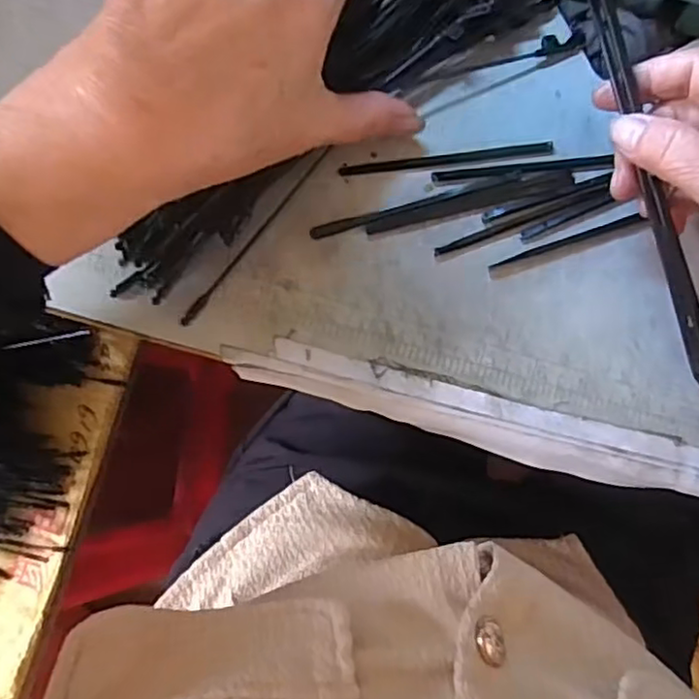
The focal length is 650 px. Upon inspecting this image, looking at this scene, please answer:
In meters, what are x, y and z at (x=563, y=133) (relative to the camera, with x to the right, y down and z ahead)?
(0.102, -0.102, 0.300)

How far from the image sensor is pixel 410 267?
0.980 feet

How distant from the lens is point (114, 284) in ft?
1.012

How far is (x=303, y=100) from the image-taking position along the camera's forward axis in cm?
25.3

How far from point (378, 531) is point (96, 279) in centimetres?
19.4

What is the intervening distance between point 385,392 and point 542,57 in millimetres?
175

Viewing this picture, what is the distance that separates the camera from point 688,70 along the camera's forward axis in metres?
0.243

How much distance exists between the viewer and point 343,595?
0.256 metres

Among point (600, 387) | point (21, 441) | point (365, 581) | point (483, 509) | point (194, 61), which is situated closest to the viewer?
point (194, 61)

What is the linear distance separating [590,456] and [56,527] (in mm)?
414

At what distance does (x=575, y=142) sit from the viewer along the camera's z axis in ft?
0.981

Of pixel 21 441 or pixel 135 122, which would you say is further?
pixel 21 441

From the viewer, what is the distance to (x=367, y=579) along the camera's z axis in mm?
262

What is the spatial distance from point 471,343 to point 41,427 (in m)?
0.378

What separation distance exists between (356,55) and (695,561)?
1.425ft

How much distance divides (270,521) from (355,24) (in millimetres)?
273

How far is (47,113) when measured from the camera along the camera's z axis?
22.7 cm

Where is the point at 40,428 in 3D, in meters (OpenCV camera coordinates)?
(-0.230, 0.061, 0.530)

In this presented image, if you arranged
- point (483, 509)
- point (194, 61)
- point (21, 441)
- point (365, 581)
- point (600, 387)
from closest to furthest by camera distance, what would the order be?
point (194, 61), point (365, 581), point (600, 387), point (483, 509), point (21, 441)

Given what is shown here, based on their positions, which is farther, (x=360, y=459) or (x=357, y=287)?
(x=360, y=459)

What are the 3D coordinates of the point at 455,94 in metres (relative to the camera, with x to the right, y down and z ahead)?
(0.051, -0.120, 0.308)

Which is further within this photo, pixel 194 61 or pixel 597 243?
pixel 597 243

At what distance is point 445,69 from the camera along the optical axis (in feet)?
1.018
